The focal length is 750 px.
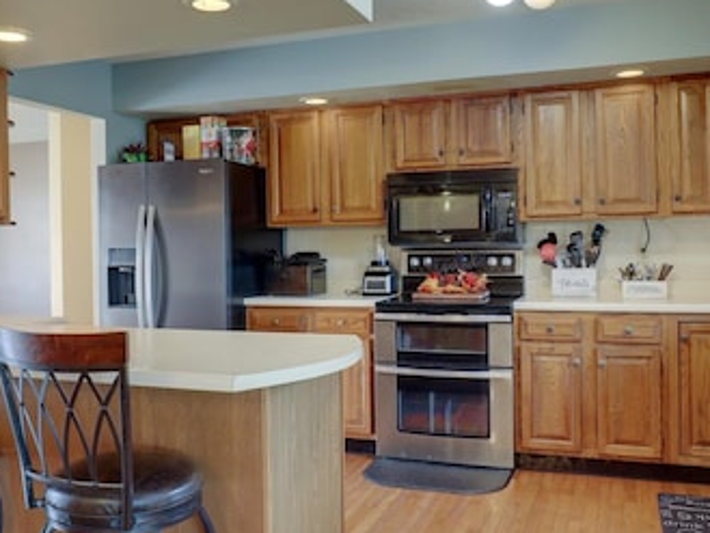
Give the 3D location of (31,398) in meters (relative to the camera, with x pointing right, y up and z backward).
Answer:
(-1.02, -0.41, -2.28)

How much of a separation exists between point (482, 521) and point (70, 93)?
334cm

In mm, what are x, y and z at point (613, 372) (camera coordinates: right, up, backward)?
(1347, -557, -4070)

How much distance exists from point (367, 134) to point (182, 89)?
1.22 metres

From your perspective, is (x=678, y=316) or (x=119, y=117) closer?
(x=678, y=316)

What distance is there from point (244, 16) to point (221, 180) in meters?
1.74

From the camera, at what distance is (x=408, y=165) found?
183 inches

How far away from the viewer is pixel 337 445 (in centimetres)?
262

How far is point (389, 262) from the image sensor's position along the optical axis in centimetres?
494

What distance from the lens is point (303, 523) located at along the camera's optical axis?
2310mm

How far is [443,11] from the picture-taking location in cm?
395

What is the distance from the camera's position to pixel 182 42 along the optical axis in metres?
3.09

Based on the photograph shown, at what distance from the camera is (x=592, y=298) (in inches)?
174

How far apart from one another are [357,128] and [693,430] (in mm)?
2534

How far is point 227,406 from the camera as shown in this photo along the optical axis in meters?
2.10

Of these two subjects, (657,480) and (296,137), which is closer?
(657,480)

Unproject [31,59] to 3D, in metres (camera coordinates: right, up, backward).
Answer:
(-1.49, 0.95, -3.32)

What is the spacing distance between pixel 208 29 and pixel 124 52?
55 centimetres

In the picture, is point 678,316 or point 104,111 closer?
point 678,316

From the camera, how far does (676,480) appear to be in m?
4.07

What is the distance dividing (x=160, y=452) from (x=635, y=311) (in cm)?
277
